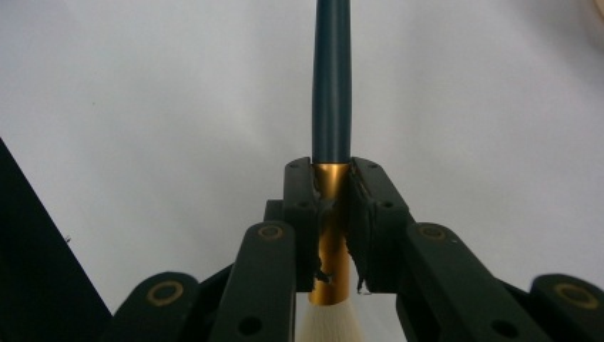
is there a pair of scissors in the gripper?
no, there isn't
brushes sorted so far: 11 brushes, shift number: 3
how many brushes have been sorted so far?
11 brushes
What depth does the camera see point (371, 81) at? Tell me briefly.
Point (371, 81) has a depth from the camera of 16.1 cm.
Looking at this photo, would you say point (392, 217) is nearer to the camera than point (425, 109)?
Yes.
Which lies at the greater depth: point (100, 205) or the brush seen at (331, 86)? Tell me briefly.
As for point (100, 205) and the brush seen at (331, 86), the farther away is point (100, 205).
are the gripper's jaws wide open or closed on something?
they're closed on the brush.
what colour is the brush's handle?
it's a dark teal blue.
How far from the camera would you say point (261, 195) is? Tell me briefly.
In camera coordinates, point (261, 195) has a depth of 16.6 cm.
